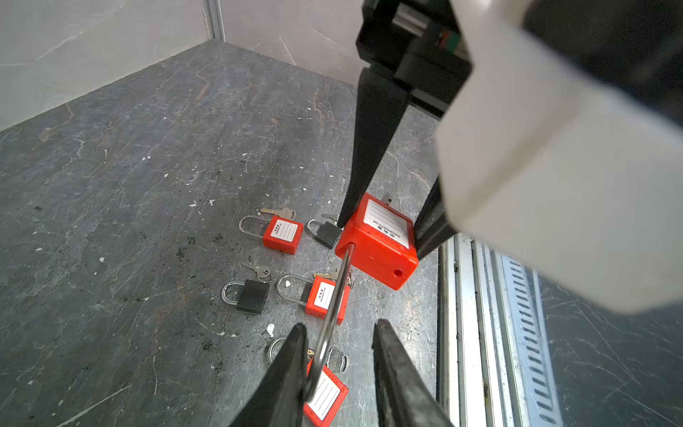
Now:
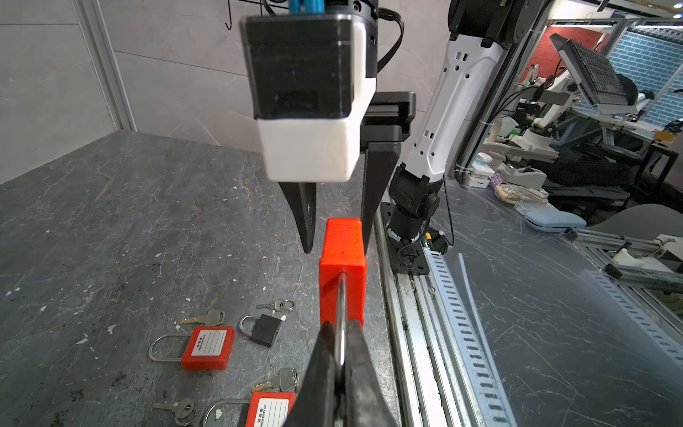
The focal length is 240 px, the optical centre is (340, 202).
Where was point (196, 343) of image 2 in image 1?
[274, 228]
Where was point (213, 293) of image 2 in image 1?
[287, 195]
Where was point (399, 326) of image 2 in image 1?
[450, 266]
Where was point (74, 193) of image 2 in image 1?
[180, 90]
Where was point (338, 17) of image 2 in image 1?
moved
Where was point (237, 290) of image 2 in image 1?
[306, 197]
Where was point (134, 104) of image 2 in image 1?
[226, 14]
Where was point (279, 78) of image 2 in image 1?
moved
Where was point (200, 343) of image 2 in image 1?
[276, 228]
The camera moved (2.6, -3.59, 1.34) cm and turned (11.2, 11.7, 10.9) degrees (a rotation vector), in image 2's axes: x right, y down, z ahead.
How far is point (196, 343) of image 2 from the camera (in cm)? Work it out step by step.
In image 1: (274, 228)
Lens distortion: small, but non-square pixels can throw off triangulation
Depth by eye ≈ 27.4 cm
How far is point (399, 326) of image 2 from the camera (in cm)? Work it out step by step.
In image 1: (450, 266)
Lens distortion: small, but non-square pixels can throw off triangulation
Depth by eye ≈ 35.5 cm
